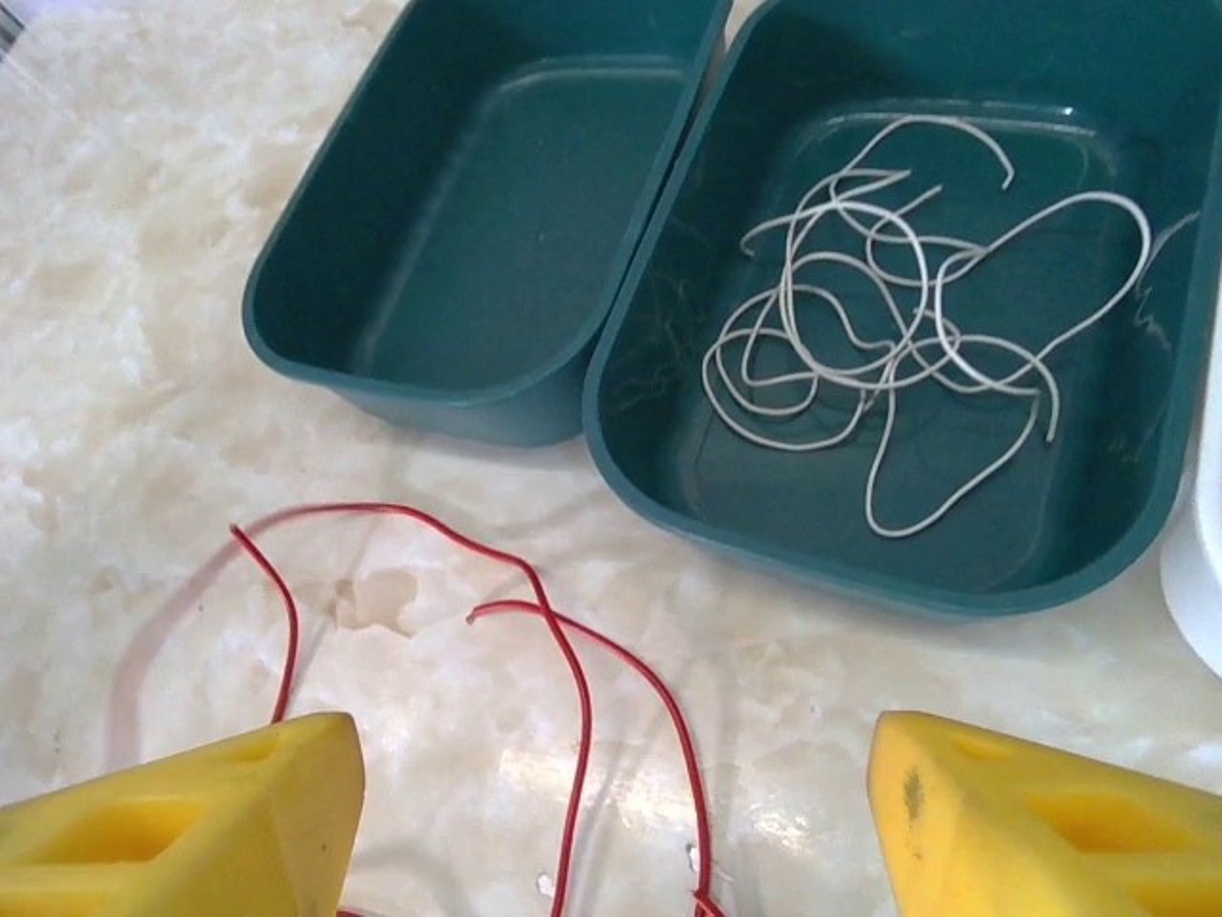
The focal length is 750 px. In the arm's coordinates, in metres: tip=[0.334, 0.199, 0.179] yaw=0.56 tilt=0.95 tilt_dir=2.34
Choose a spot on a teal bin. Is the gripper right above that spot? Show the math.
Teal bin: at (802, 65)
Spot straight below the gripper: (766, 807)
Gap right in the image: about 0.049 m
Gap up in the image: about 0.281 m
Image right, in the arm's axes = (cos(yaw), sin(yaw)) = (cos(0.56), sin(0.56)) = (0.847, 0.531)
Image up, in the arm's axes = (-sin(yaw), cos(yaw)) = (-0.531, 0.847)
Move = gap right * image right + gap up * image up = 0.049 * (0.847, 0.531) + 0.281 * (-0.531, 0.847) = (-0.108, 0.264) m
Goal = tip + move = (0.334, 0.199) + (-0.108, 0.264) = (0.226, 0.463) m
Length of the move = sqrt((-0.108)^2 + 0.264^2) = 0.285 m
Lined up (within 0.02 m)? 0.285 >= 0.02, so no
